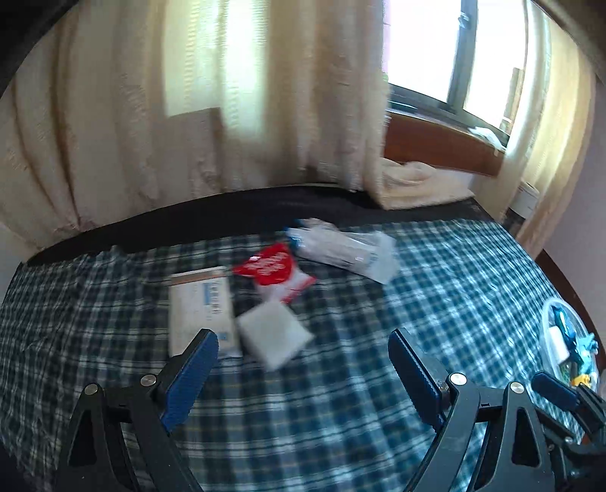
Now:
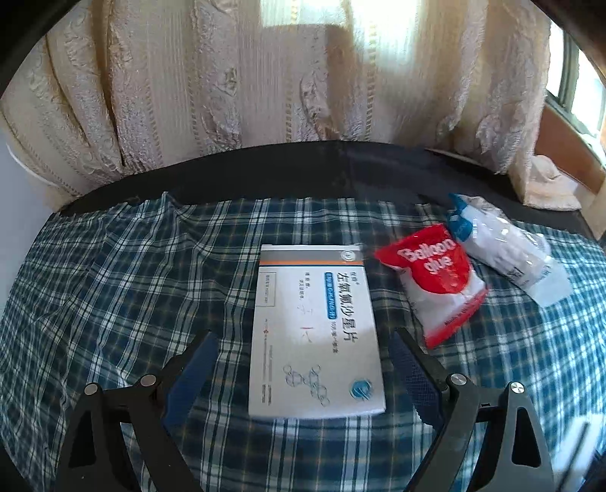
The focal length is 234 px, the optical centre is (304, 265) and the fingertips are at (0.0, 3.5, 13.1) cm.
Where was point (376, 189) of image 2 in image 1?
[247, 226]
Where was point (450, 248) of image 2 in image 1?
[283, 258]
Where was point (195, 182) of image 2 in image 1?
[132, 236]
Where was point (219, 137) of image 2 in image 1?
[145, 200]
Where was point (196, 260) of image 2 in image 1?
[138, 288]
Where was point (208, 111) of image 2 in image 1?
[136, 182]
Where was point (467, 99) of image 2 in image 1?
[308, 150]
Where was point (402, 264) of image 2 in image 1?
[251, 273]
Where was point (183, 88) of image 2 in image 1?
[118, 165]
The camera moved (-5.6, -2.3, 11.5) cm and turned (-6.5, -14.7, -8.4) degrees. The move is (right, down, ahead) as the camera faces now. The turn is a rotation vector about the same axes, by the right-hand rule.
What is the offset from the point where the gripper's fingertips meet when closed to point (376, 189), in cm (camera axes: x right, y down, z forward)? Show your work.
In image 1: (247, 226)
Lens distortion: too large to triangulate
Depth ≈ 21.5 cm
Right of the camera ≈ 7.2 cm
Down from the camera ≈ -7.6 cm
Offset = (right, down, depth) - fingertips = (7.2, -7.6, 21.5) - (0.0, 3.5, 13.1) = (7.2, -11.1, 8.4) cm
Would closing now pinch that exact spot? no
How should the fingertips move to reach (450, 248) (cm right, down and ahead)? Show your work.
In image 1: (283, 258)
Lens distortion: too large to triangulate
Depth ≈ 14.0 cm
Right of the camera ≈ 10.2 cm
Down from the camera ≈ -1.2 cm
Offset = (right, down, depth) - fingertips = (10.2, -1.2, 14.0) - (0.0, 3.5, 13.1) = (10.2, -4.7, 0.9) cm
Would closing now pinch that exact spot? no
